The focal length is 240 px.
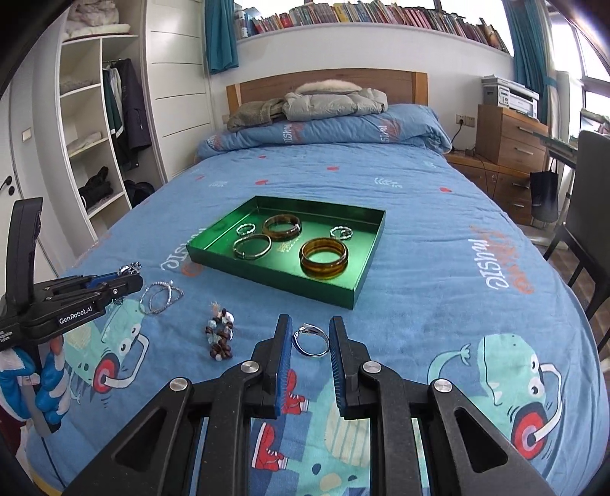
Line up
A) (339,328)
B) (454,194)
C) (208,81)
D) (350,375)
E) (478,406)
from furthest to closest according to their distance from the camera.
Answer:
(208,81) → (454,194) → (478,406) → (339,328) → (350,375)

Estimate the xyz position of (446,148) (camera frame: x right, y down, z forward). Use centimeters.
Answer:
(80.1, -65.9, 110.4)

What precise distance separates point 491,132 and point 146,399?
205.7 centimetres

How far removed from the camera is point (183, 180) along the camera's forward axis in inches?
36.39

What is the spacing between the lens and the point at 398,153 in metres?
0.992

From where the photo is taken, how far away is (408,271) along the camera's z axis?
1.080 feet

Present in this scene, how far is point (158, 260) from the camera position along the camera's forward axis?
40.6 centimetres

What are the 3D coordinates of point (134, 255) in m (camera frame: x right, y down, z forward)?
(-0.417, -0.012, 0.442)

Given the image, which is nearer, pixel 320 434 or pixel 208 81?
pixel 320 434

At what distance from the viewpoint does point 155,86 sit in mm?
993

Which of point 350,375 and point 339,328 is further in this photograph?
point 339,328

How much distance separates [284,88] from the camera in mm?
1434

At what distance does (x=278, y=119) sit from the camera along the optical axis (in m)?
1.231

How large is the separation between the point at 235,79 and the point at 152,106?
2.538 feet

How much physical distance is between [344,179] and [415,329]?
54.2 cm

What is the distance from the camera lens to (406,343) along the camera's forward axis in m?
0.236

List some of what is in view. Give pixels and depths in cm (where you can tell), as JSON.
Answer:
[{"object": "thin silver ring bangle", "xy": [310, 341]}, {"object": "silver links", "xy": [130, 268], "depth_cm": 20.2}, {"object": "green tray", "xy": [267, 282], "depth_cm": 32.4}, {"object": "thin metal bangle", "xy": [252, 245]}, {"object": "brown bead bracelet", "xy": [220, 337]}]

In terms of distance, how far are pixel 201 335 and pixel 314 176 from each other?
23.18 inches
